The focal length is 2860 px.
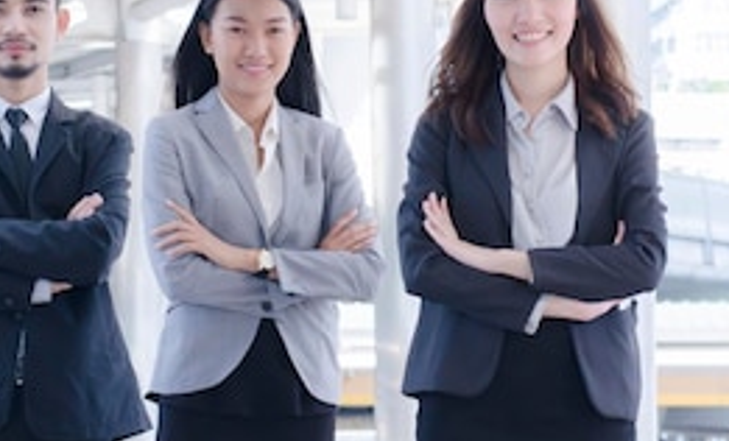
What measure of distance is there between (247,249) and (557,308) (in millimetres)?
624

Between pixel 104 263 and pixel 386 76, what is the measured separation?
784cm

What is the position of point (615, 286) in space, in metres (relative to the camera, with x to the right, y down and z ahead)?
(0.41, 0.11, 4.65)

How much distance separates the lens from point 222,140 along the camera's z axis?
5.11 meters

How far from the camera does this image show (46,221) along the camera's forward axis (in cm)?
487

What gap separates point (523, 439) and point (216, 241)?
683 millimetres

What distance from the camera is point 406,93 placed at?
12.6m

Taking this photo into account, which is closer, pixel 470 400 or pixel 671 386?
pixel 470 400

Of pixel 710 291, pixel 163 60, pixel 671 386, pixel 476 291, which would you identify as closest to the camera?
pixel 476 291

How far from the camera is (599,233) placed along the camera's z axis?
4.80 meters

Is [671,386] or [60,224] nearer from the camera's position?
[60,224]

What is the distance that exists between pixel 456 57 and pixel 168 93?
74cm

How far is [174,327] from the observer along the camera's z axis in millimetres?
5051

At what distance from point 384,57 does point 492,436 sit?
26.9 feet

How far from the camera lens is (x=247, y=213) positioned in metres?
5.11

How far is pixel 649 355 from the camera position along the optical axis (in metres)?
9.92

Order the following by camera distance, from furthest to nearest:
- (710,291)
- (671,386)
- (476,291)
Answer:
1. (710,291)
2. (671,386)
3. (476,291)

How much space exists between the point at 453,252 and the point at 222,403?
542mm

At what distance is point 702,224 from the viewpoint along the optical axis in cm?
5559

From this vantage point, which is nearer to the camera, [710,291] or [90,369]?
[90,369]

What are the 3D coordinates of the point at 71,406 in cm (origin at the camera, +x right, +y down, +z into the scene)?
(-51, 32, 492)

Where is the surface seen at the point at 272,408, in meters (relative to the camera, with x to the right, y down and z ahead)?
(-0.16, 0.33, 4.96)

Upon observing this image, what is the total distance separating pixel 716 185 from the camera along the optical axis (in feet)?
184
